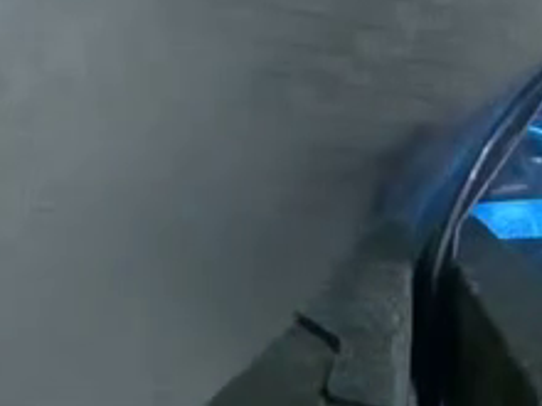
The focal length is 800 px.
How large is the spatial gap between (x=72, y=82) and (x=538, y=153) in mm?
111

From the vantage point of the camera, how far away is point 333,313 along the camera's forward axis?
0.076 meters

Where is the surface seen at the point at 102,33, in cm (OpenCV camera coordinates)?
(-4.1, -4.2, 19.6)

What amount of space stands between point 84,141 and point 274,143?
0.046 m

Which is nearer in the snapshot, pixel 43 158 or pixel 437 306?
pixel 437 306

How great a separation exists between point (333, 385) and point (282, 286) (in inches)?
5.53

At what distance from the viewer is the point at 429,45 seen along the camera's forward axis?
7.84 inches

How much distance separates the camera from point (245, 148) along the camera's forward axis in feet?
0.657

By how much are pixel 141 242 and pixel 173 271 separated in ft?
0.035

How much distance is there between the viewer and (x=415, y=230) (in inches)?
3.85

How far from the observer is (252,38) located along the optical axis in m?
0.198

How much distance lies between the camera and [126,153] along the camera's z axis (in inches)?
7.85

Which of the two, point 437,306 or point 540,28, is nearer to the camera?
point 437,306

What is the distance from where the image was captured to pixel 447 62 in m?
0.200

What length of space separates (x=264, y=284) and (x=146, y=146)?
1.77 inches

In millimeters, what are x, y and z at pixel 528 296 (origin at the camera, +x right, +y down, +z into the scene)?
(25, 9, 78)

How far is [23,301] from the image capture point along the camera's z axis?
0.202 m

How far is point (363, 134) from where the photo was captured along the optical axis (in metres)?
0.201

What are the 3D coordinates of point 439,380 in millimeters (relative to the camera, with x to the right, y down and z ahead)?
(19, 19, 89)

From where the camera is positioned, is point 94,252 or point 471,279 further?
point 94,252

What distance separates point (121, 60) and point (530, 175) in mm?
101
